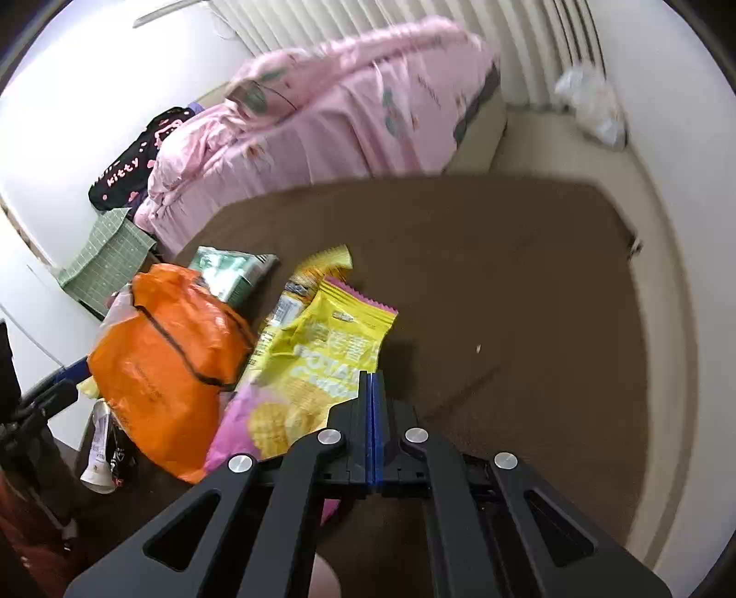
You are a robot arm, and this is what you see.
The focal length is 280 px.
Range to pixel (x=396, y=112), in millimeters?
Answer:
398
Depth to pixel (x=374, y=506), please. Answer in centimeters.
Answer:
10.9
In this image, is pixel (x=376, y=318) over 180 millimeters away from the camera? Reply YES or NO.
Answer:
NO
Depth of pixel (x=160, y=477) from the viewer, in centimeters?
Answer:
15.1
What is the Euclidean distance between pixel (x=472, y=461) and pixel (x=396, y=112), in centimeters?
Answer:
49.8
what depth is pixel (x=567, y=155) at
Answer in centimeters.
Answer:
93.7
